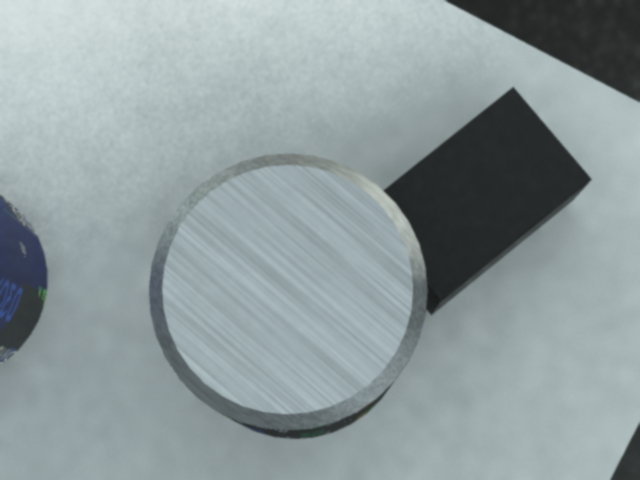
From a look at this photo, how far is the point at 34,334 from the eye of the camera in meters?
0.51

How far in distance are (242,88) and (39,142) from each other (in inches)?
2.82

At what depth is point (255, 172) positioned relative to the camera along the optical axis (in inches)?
15.93

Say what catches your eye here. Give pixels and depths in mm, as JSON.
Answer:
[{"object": "box", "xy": [485, 193], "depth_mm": 475}]

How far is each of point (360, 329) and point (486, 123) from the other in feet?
0.36

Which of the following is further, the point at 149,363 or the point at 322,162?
the point at 149,363

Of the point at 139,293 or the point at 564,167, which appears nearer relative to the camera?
the point at 564,167

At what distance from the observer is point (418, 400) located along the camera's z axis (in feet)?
1.66

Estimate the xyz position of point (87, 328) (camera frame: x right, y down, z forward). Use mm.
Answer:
(-78, 30, 509)

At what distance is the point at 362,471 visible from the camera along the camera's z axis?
50.1 cm

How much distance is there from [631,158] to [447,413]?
0.351ft

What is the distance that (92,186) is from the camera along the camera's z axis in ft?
1.69

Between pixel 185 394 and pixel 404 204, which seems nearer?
pixel 404 204

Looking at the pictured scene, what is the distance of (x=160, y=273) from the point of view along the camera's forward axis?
1.318ft

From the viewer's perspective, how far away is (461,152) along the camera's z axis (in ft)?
1.56

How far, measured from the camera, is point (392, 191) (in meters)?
0.47

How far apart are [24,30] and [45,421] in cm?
13.4

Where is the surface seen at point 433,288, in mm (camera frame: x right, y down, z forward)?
(35, 15, 471)
